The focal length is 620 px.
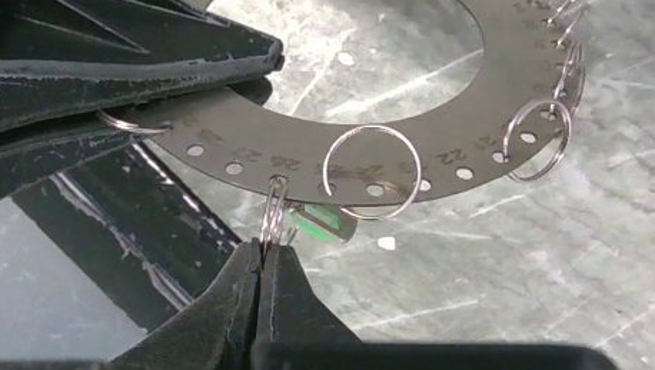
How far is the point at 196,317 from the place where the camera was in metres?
0.095

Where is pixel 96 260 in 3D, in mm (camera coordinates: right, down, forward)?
(-166, 54, 435)

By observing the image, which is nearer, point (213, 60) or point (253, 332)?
point (253, 332)

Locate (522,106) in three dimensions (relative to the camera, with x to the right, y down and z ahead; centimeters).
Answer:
(5.7, -2.3, 18.6)

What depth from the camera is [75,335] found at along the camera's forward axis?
0.477 metres

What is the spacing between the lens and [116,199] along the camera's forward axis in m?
0.413

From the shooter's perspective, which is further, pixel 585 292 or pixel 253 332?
pixel 585 292

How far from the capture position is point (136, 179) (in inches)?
15.80

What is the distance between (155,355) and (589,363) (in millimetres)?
58

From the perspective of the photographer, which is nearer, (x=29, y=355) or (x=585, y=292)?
(x=585, y=292)

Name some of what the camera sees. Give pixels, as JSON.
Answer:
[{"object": "keyring", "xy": [518, 37]}]

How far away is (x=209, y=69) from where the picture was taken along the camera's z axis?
16.6 cm

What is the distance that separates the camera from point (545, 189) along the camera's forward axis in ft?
1.038

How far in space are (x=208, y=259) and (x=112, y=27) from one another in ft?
0.855

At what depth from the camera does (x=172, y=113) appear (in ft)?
0.536

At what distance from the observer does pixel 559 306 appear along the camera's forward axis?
13.26 inches

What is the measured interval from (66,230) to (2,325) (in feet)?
0.462

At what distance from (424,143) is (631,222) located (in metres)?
0.184
